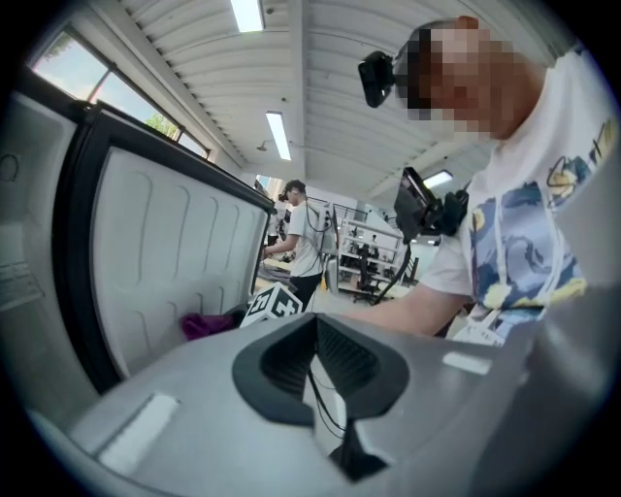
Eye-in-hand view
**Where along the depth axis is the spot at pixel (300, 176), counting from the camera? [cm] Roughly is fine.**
353 cm.

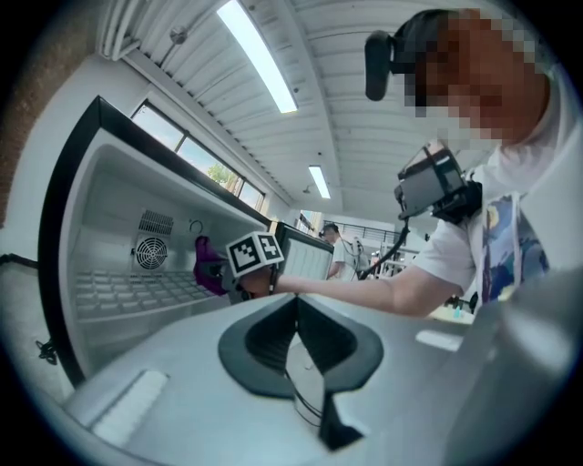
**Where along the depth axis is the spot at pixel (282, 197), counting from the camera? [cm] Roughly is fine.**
407 cm.

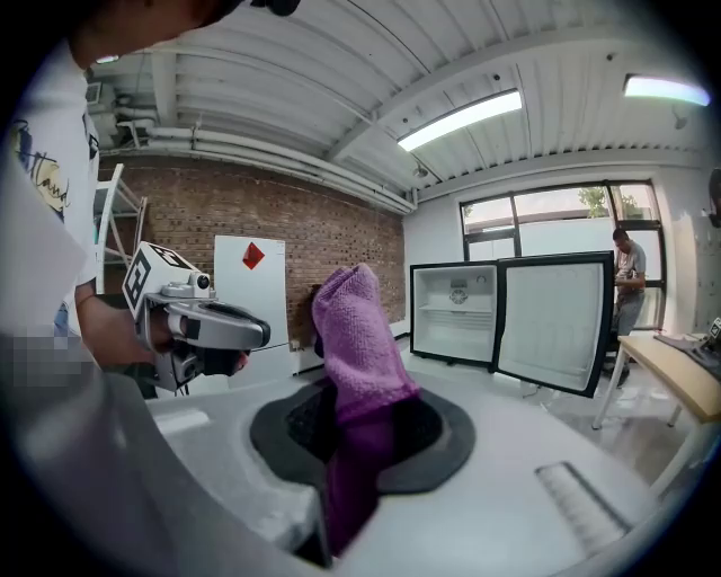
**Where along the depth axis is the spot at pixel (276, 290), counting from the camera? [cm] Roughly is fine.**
117 cm.

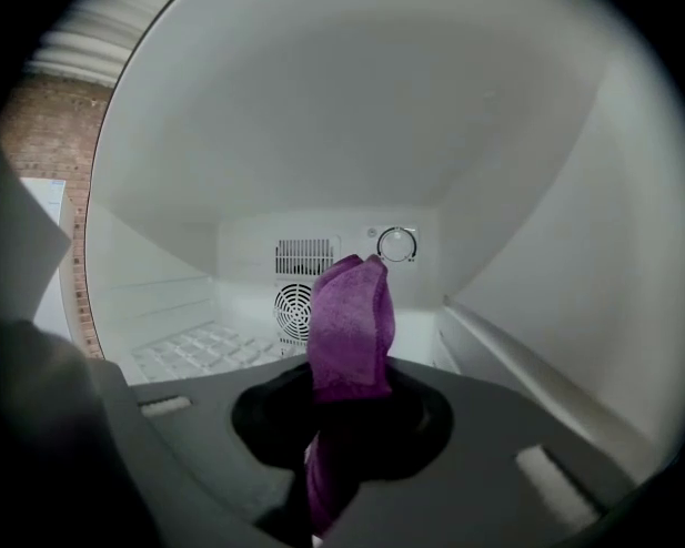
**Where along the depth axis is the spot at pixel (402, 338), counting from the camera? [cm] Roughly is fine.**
18 cm.

